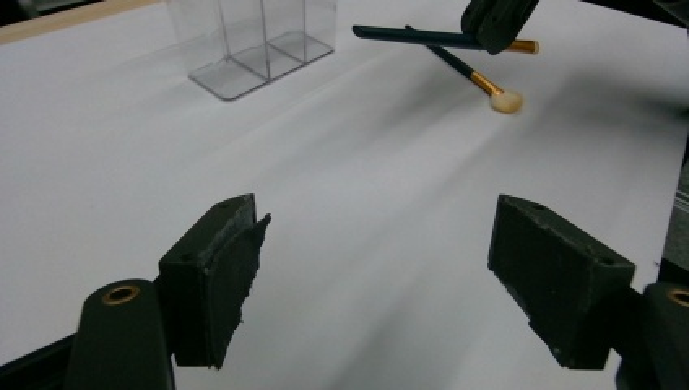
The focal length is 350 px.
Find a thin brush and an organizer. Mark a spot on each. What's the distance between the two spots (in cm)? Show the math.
Thin brush: at (506, 99), depth: about 28.8 cm
Organizer: at (249, 39), depth: about 25.7 cm
Gap across the image: about 20.5 cm
Depth gap = 28.8 - 25.7 = 3.1 cm
Distance = sqrt(gap across the image^2 + depth gap^2) = sqrt(20.5^2 + 3.1^2) = 20.7 cm
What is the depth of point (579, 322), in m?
0.07
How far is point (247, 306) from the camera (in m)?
0.17
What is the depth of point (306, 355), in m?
0.16
